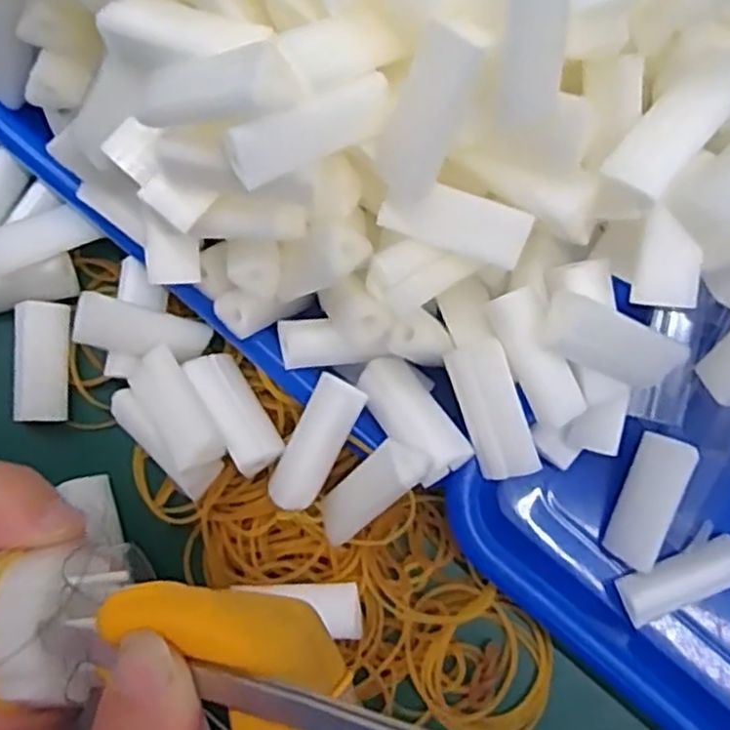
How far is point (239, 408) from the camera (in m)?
0.260
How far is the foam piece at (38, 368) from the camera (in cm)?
28.9
